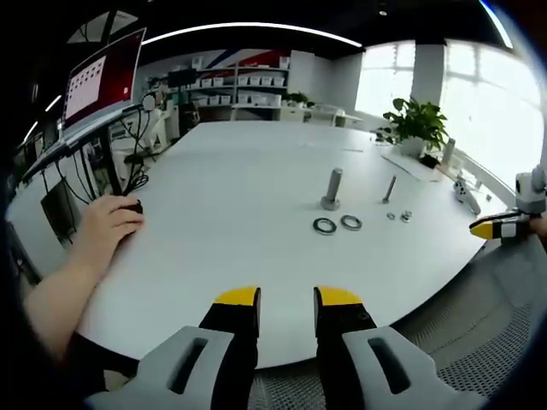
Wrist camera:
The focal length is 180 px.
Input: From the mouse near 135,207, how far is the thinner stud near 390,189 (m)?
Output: approximately 0.470 m
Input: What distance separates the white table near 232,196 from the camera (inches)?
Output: approximately 12.1 in
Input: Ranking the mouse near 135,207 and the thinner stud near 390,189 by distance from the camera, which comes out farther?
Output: the thinner stud
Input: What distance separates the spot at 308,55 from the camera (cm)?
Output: approximately 364.7 cm
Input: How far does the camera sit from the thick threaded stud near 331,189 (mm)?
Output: approximately 284 mm
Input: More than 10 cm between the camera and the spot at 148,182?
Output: yes
